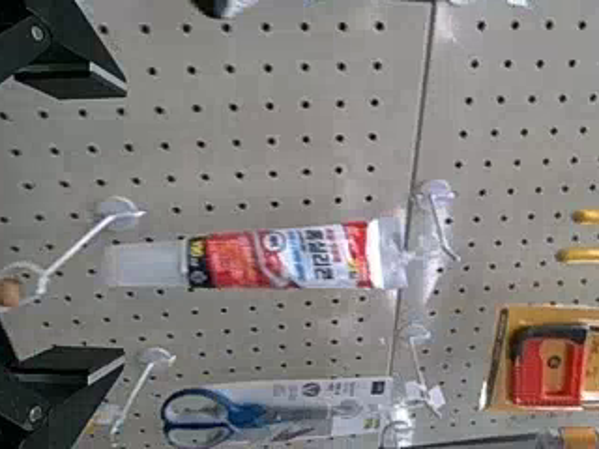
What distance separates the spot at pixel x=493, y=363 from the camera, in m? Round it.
About 0.39m.
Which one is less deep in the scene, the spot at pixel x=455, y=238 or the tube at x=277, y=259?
The tube at x=277, y=259.
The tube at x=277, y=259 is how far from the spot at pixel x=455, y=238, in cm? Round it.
About 21cm.
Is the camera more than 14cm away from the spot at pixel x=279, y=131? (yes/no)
Yes.
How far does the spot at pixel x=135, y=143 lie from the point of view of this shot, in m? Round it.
About 0.34m.
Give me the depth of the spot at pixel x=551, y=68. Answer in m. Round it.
About 0.34m.
